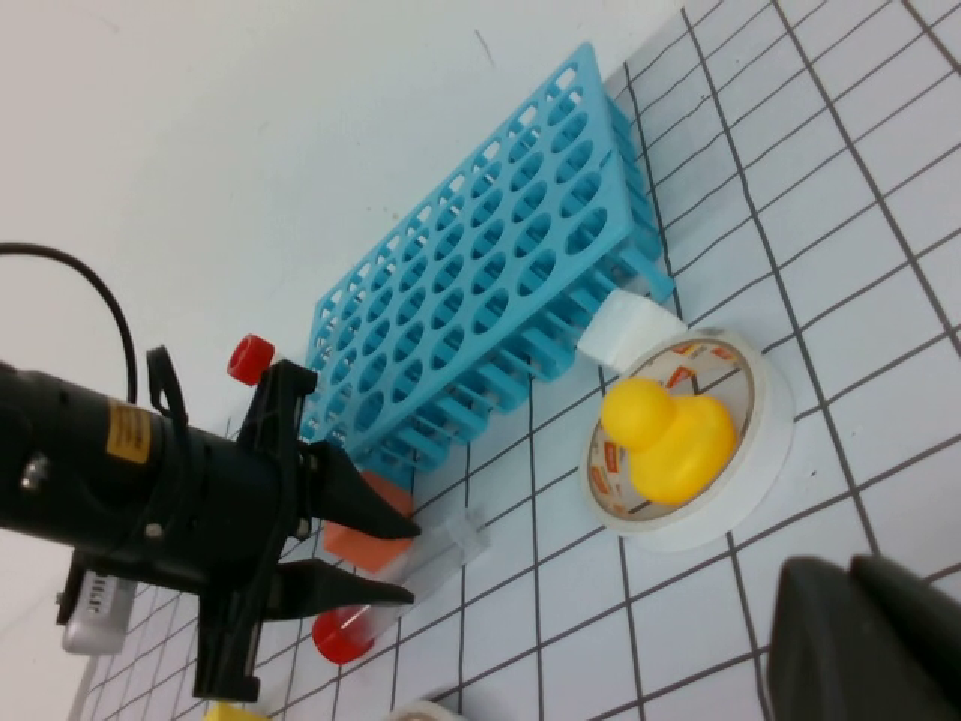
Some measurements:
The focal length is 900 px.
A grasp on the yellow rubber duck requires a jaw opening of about 1.5 inches.
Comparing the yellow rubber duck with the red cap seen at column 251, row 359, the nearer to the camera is the yellow rubber duck.
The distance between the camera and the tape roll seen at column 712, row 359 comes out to 14.3 inches.
